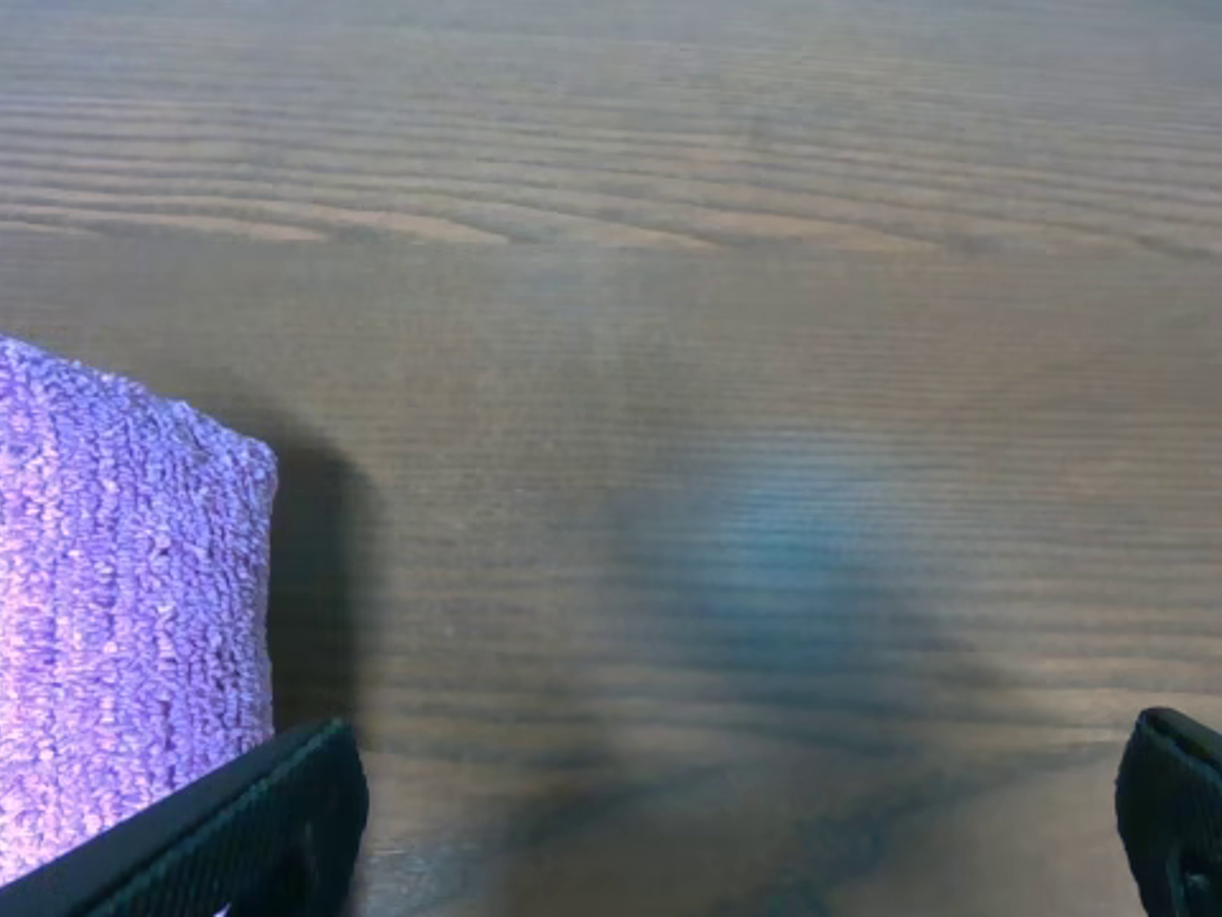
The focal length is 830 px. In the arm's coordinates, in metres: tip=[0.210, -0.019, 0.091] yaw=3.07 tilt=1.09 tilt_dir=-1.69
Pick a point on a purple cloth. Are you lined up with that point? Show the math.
Purple cloth: at (90, 495)
Where the gripper would land if it went straight down: (673, 894)
Offset right in the picture ≈ -0.106 m
Offset up in the picture ≈ 0.048 m
Picture right, in the arm's axes = (cos(yaw), sin(yaw)) = (cos(3.07), sin(3.07)) = (-0.997, 0.072)
Picture up, in the arm's axes = (-sin(yaw), cos(yaw)) = (-0.072, -0.997)
Move = offset right × picture right + offset up × picture up = -0.106 × (-0.997, 0.072) + 0.048 × (-0.072, -0.997) = (0.102, -0.055) m
New position = tip + move = (0.210, -0.019) + (0.102, -0.055) = (0.312, -0.074) m
Length of the move = √(0.102² + (-0.055)²) = 0.116 m
Lined up (within 0.02 m)? 0.116 ≥ 0.02, so no
